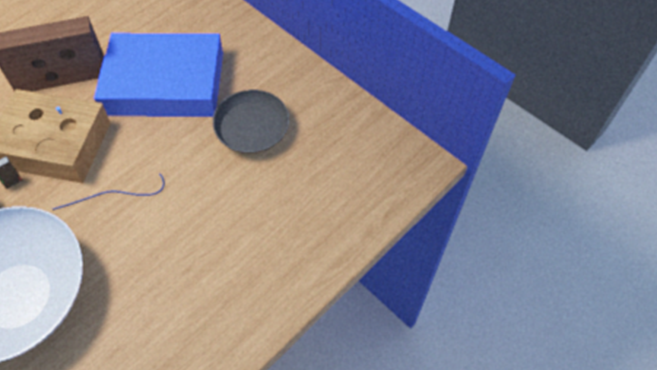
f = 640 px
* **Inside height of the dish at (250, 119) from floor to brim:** 2.0 cm
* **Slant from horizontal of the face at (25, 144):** 0°
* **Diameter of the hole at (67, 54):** 2.7 cm
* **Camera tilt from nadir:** 30°
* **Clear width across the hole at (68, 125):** 2.8 cm
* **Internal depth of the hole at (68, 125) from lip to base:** 1.3 cm
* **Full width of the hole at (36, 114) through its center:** 2.4 cm
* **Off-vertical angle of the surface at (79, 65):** 1°
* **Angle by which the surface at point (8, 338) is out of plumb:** 59°
